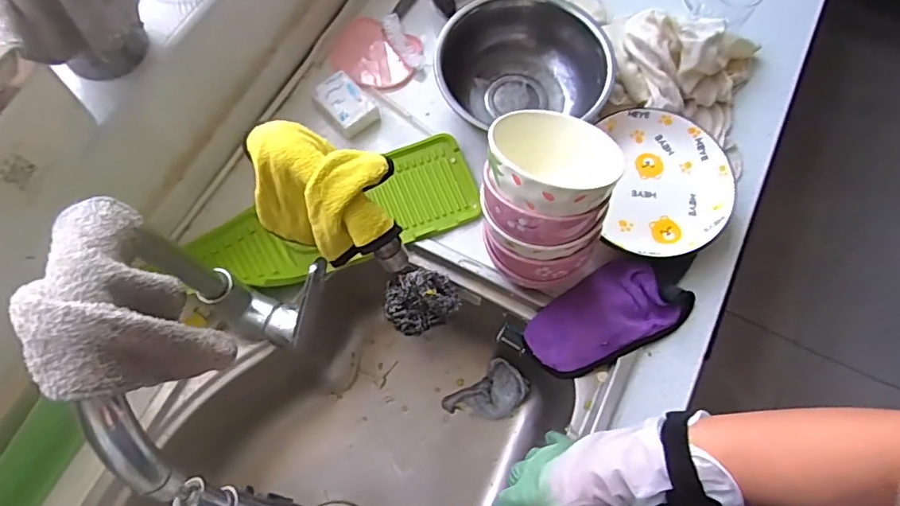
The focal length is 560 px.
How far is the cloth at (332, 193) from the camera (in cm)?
43.4
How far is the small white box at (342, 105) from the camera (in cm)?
68.7
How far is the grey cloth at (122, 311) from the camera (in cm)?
30.4
